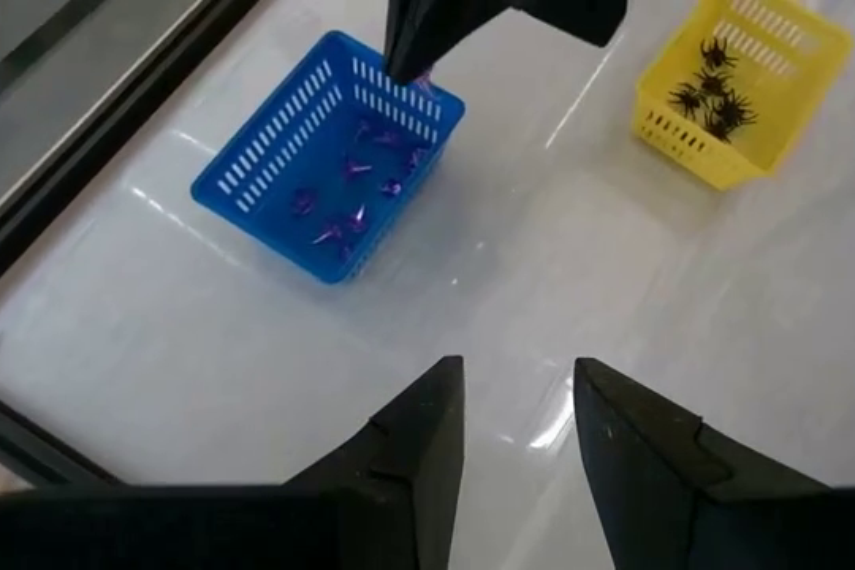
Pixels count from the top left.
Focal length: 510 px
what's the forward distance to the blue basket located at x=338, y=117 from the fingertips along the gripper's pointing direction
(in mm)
approximately 317 millimetres
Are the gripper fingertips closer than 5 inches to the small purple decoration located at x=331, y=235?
no
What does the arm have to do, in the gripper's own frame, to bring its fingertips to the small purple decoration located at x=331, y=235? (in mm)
left 114 millimetres, then down 33 millimetres, then forward 264 millimetres
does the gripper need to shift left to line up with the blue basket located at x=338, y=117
yes
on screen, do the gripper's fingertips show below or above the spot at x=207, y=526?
above
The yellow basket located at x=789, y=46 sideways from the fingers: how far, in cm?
right 24.3 centimetres
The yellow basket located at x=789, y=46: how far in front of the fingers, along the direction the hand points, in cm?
approximately 35.7 centimetres
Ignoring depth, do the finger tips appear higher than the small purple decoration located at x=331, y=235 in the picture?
no
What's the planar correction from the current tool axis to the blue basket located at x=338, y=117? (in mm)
left 116 millimetres, then up 46 millimetres
